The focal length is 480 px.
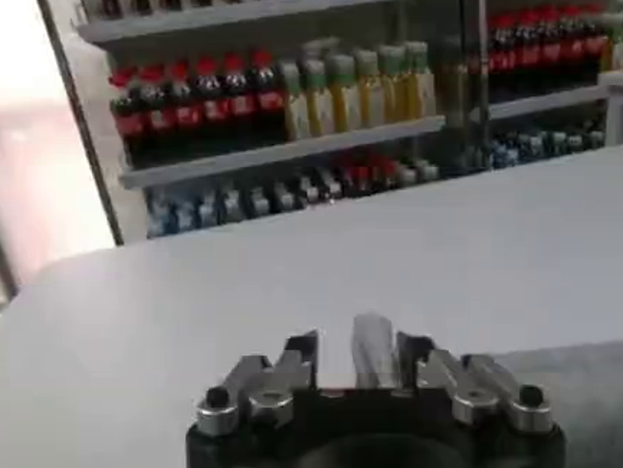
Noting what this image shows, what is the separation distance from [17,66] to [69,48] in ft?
2.513

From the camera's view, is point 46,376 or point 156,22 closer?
point 46,376

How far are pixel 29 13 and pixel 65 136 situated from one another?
1.358 feet

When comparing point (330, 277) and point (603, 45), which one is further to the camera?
point (603, 45)

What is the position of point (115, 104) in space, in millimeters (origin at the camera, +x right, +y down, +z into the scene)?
(-489, -325, 1203)

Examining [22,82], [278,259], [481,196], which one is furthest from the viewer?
[22,82]

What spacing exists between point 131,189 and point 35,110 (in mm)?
759

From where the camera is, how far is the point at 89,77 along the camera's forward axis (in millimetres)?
1175

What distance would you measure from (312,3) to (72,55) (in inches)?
23.05

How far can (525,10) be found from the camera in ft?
4.502

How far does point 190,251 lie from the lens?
0.505 metres

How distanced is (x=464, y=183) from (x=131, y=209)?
38.15 inches

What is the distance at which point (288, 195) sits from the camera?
1368 millimetres

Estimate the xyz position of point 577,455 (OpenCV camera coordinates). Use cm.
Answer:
(11.9, 9.9, 20.7)

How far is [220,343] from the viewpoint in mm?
339

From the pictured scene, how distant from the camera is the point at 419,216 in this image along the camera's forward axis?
0.497 m

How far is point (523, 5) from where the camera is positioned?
5.228 ft

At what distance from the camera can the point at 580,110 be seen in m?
1.591

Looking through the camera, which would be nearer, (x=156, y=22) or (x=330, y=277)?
(x=330, y=277)

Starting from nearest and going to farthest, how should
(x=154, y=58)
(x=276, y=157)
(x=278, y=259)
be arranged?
(x=278, y=259) → (x=276, y=157) → (x=154, y=58)

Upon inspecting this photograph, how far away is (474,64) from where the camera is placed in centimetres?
118.1

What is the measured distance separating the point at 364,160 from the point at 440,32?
0.422 m

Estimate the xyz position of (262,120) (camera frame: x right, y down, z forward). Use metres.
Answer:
(-0.130, -0.306, 1.283)
